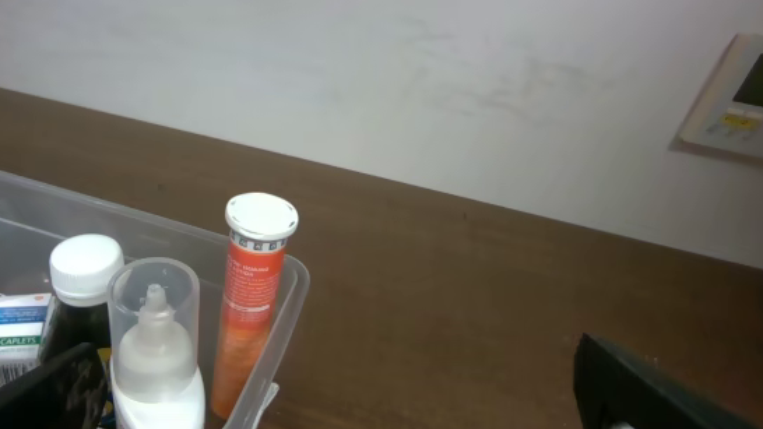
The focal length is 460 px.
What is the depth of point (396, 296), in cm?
41.1
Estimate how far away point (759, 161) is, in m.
0.573
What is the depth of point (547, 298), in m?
0.454
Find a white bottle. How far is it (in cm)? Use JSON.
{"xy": [155, 376], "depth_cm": 16.1}
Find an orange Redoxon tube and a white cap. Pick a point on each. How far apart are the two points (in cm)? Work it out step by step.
Orange Redoxon tube: at (262, 215), depth ≈ 21.7 cm
White cap: at (88, 257), depth ≈ 20.7 cm
Gap in the image plane ≈ 8.1 cm
Depth gap = 21.7 - 20.7 = 1.0 cm
Total distance = √(gap in the image plane² + depth gap²) = √(8.1² + 1.0²) = 8.2 cm
